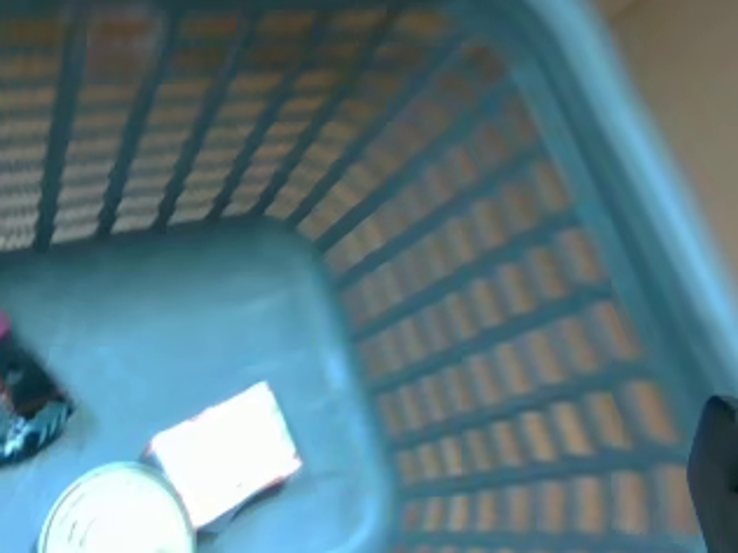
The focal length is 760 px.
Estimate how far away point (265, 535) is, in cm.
43.4
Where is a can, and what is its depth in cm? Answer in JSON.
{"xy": [115, 533], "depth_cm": 38.7}
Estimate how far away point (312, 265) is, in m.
0.515
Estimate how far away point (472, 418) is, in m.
0.414
